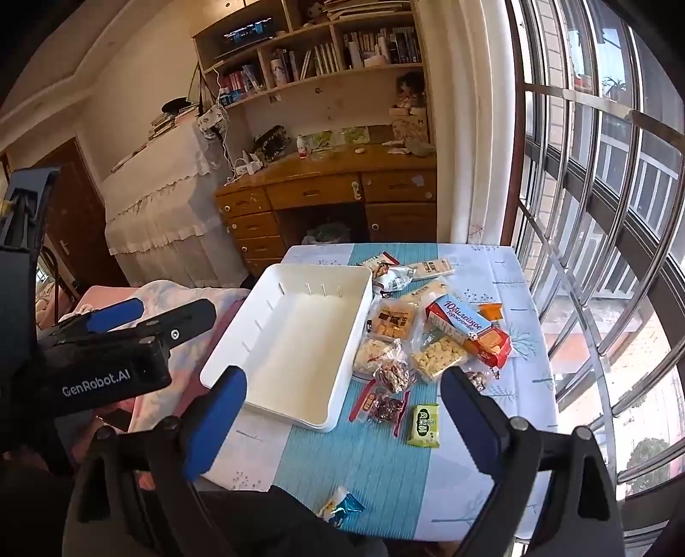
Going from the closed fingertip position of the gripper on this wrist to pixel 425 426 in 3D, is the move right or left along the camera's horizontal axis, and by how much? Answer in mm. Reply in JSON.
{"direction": "right", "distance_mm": 120}

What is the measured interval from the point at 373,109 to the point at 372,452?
162.8cm

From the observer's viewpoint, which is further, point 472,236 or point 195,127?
point 195,127

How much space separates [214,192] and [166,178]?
0.37 meters

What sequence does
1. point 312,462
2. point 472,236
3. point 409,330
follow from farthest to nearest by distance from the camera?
point 472,236
point 409,330
point 312,462

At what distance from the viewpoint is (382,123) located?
1317 millimetres

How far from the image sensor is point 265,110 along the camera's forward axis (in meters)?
1.35

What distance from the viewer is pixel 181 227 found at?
1.35 metres

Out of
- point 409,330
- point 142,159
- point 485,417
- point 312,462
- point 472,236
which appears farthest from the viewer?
point 142,159

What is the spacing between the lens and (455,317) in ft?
1.37

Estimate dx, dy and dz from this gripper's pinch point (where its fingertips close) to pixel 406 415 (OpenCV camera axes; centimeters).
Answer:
(9.8, 15.4, 24.4)

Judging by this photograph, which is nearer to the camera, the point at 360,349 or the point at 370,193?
the point at 360,349

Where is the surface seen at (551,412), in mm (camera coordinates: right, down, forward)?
(351, 199, 300)

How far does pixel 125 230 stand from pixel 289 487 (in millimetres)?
2113

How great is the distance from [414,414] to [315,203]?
1.11m

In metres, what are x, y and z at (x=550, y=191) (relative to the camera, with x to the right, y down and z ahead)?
(0.600, -0.299, 0.532)

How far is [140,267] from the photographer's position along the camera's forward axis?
166.9 cm

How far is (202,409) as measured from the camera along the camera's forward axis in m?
0.08

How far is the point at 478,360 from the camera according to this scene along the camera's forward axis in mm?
413

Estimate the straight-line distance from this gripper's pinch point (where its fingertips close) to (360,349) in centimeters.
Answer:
31.7

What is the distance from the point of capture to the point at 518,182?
67.4 centimetres

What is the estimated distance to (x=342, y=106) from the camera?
4.203 feet

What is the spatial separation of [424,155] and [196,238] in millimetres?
1352

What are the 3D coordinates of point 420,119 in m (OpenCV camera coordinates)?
(0.425, -0.962, 1.154)

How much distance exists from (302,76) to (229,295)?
1208 millimetres

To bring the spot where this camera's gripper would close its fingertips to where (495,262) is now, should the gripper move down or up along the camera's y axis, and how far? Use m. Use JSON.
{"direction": "up", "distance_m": 0.117}

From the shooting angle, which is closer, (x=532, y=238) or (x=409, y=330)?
(x=409, y=330)
